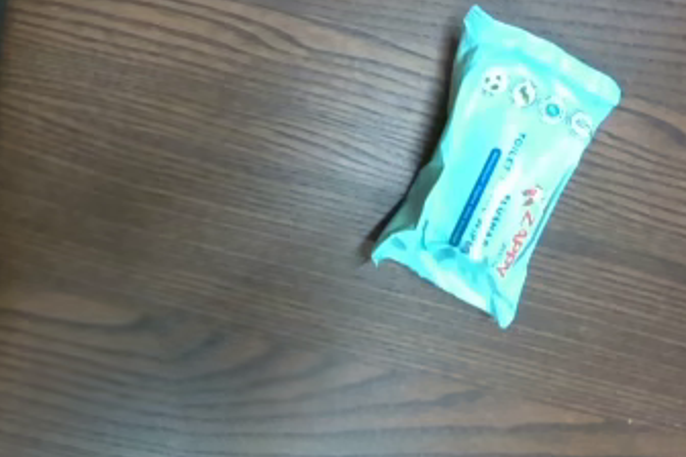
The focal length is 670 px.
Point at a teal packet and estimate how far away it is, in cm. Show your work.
Location: (531, 100)
Edge pixels: (433, 283), (549, 42)
Span in the image = √((549 - 433)² + (283 - 42)²) = 267 px
Physical span ≈ 12.4 cm
Depth = focal length · physical span / span in the image = 670 · 12.4 / 267 = 31.1 cm
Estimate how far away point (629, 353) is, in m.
0.351
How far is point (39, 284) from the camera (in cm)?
34.5
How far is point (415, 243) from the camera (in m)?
0.314
